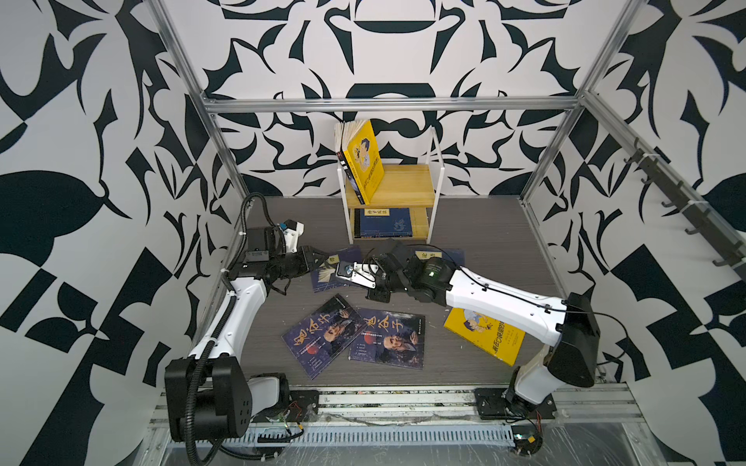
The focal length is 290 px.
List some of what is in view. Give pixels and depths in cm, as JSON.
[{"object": "black book leaning on shelf", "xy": [341, 155], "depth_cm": 78.5}, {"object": "wooden white frame bookshelf", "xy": [404, 204], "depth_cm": 94.2}]
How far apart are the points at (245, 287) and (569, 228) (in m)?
1.033
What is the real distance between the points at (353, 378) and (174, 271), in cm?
59.3
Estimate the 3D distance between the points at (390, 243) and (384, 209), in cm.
53.5
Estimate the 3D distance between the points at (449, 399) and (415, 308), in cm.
25.9
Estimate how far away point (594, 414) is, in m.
0.745
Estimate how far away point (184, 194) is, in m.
0.886
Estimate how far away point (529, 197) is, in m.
1.265
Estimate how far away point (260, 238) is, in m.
0.651
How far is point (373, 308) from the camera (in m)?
0.924
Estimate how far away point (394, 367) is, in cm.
81.3
